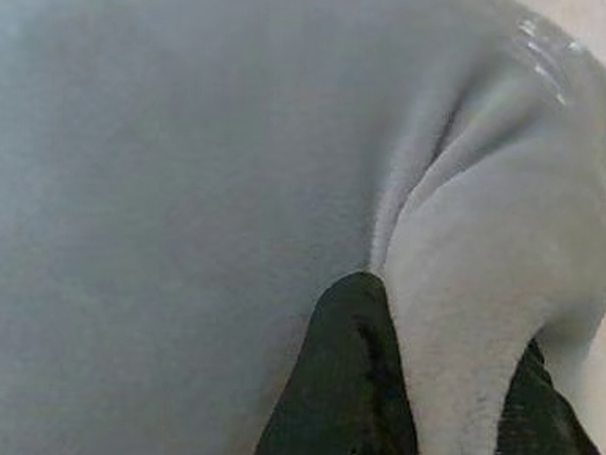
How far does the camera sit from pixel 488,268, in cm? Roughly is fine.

8 cm

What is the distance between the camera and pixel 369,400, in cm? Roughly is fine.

6 cm

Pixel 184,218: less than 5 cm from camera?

No

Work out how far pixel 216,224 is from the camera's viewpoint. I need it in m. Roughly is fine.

0.10 m

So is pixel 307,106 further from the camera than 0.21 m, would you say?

No

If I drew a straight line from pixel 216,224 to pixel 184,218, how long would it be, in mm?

5 mm

